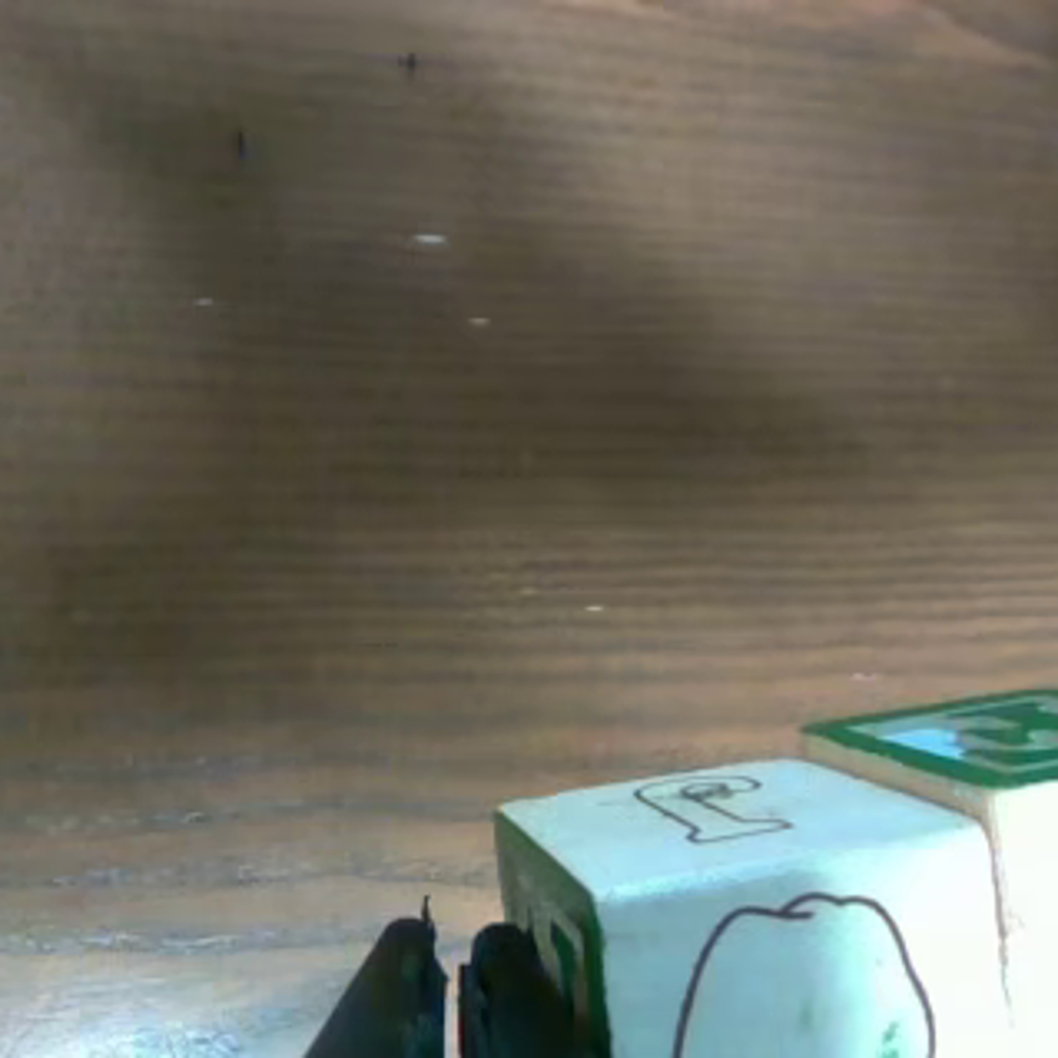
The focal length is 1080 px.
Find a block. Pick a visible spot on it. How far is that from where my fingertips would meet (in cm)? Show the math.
Where the fingertips would meet: pixel (449, 981), depth ~ 9.5 cm
Block: pixel (751, 900), depth ~ 7.4 cm
Ahead = object depth - fingertip depth = 7.4 - 9.5 = -2.1 cm
Right of the fingertips ~ 2.1 cm
Down from the fingertips ~ -1.3 cm
Distance = sqrt(ahead**2 + right**2 + down**2) = sqrt((-2.1)**2 + 2.1**2 + (-1.3)**2) = 3.2 cm
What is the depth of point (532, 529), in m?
0.198
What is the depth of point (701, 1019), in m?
0.074
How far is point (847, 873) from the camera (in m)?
0.076
